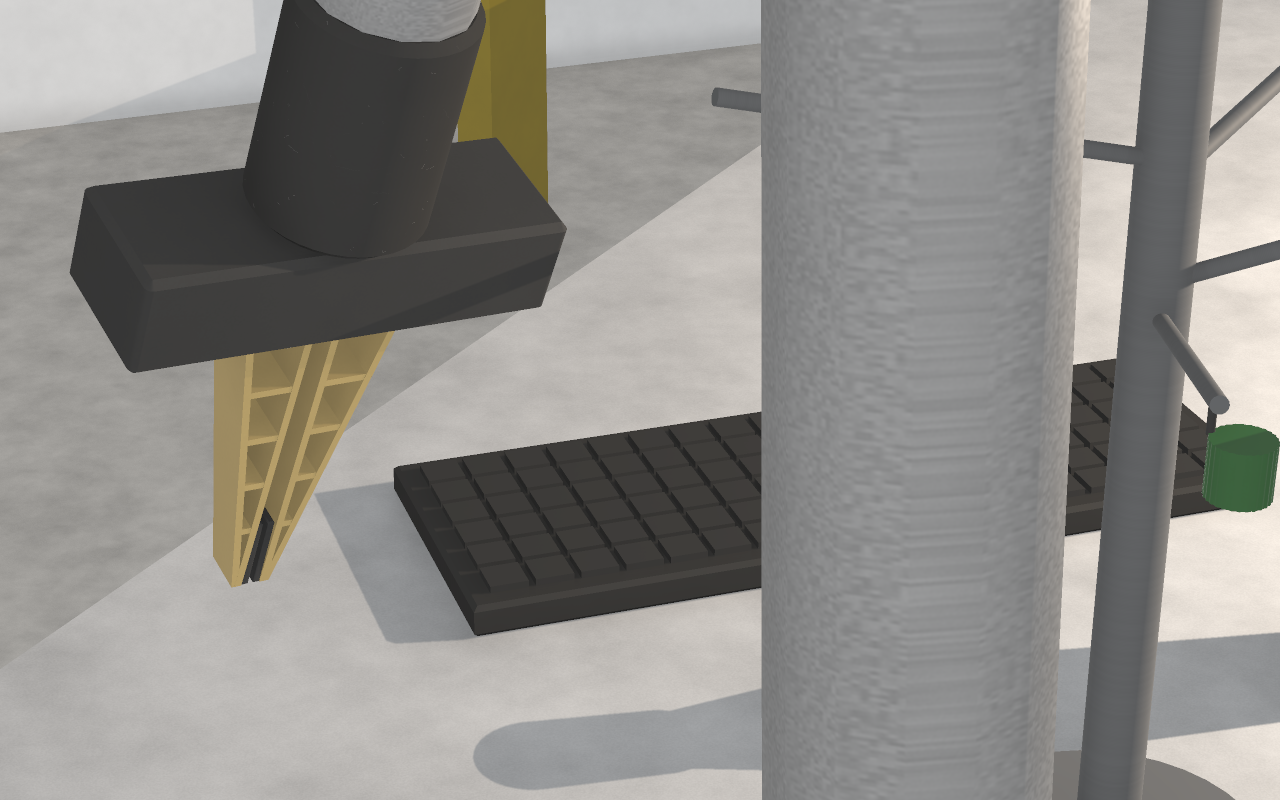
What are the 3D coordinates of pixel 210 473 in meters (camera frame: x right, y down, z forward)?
(-0.411, 0.070, 2.575)

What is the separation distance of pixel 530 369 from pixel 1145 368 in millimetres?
503

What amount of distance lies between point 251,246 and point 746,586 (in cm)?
37.9

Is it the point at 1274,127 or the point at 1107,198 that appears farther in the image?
the point at 1274,127

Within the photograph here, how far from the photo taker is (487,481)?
1.151m

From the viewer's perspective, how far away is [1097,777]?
90.1 cm

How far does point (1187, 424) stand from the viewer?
1202 millimetres

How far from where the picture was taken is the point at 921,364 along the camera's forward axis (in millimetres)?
404

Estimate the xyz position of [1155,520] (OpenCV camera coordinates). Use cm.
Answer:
(16.4, 3.8, 85.6)

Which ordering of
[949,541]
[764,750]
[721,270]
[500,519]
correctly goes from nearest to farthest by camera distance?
[949,541]
[764,750]
[500,519]
[721,270]

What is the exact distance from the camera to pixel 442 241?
803 mm

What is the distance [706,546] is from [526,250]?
309 millimetres

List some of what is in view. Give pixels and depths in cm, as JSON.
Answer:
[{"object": "cap", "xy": [1240, 468], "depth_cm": 73.6}]

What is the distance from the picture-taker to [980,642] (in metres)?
0.425

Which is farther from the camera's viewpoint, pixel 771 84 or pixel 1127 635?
pixel 1127 635

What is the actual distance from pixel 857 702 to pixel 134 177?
2.931 meters

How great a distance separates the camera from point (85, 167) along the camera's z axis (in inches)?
129.92

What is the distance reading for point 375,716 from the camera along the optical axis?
1.016 metres
